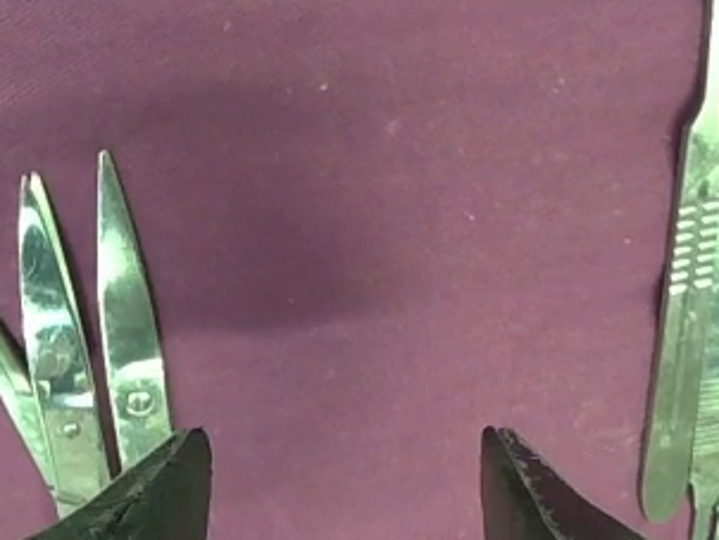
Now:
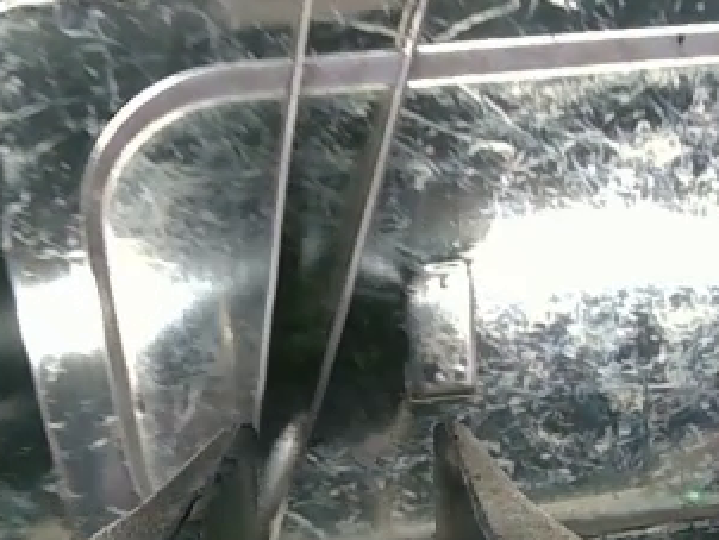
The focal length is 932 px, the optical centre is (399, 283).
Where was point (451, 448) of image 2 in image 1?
on the gripper
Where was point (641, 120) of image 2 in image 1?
out of view
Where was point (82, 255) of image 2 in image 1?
out of view
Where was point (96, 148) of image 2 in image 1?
out of view
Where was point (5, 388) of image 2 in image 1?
out of view
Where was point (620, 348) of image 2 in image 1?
out of view
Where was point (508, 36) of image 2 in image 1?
out of view
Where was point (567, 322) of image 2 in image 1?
out of view
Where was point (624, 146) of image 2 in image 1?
out of view
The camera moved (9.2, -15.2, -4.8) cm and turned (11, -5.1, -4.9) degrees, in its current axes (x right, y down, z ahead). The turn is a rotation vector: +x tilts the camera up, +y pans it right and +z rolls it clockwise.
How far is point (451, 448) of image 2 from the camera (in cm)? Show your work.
Same point in image 1: it moves with the camera, so can't triangulate
Depth by eye ≈ 13.0 cm
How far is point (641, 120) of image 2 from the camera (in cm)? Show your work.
Same point in image 1: out of view, so can't triangulate
Depth by eye ≈ 15.2 cm
